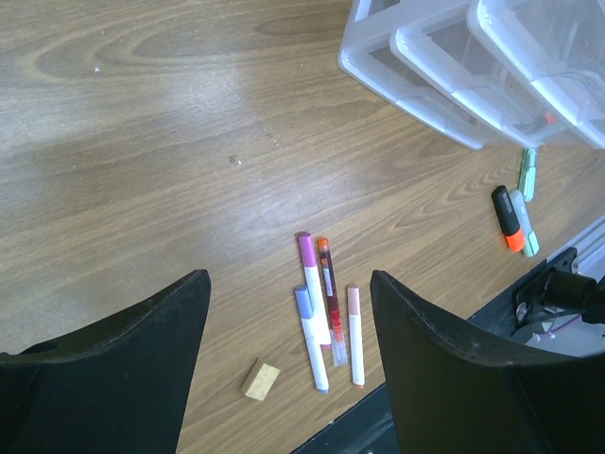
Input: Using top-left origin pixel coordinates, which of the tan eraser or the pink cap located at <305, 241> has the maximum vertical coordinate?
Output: the tan eraser
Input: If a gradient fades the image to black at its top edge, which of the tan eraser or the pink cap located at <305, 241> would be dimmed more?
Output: the pink cap
